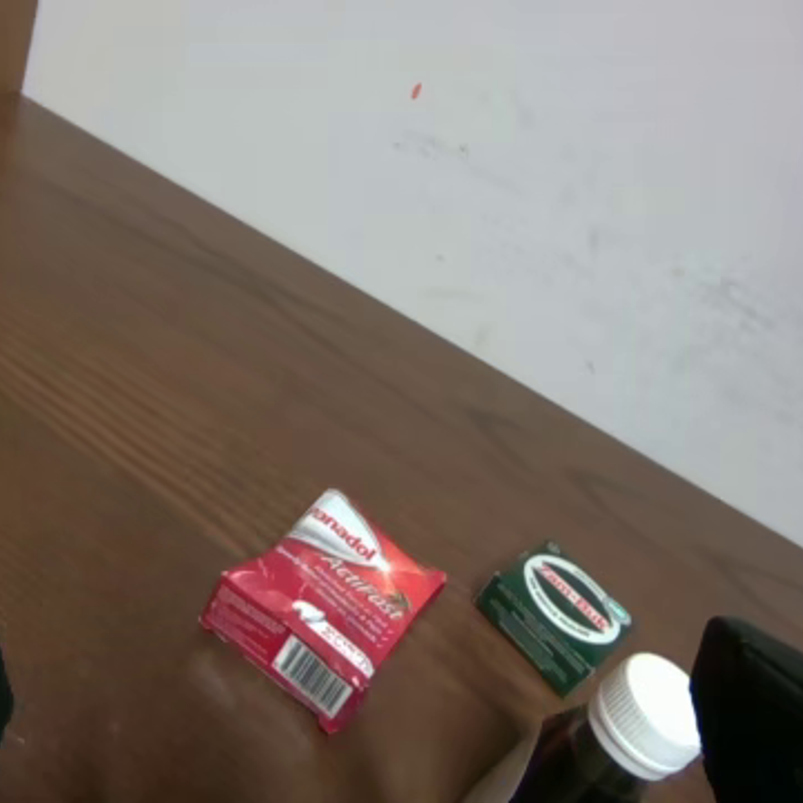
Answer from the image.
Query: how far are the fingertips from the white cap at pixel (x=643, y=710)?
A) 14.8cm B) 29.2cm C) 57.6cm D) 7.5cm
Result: A
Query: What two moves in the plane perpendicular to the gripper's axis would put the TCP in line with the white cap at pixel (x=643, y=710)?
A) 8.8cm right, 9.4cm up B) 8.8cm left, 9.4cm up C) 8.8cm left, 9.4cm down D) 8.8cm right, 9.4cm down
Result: D
